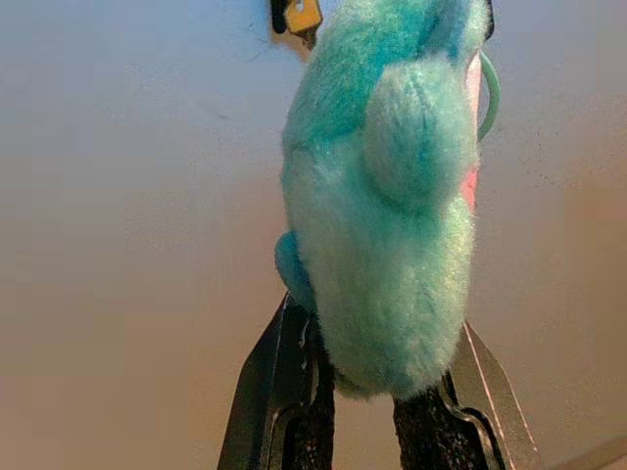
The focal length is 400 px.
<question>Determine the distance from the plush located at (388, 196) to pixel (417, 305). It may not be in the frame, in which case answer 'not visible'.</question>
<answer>The segment joining the plush located at (388, 196) and pixel (417, 305) has a length of 1.7 centimeters.</answer>
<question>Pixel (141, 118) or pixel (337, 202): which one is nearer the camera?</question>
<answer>When pixel (141, 118) and pixel (337, 202) are compared by distance to the camera, the closer is pixel (337, 202).</answer>
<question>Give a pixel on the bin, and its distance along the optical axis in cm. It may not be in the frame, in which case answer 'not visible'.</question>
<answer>not visible</answer>
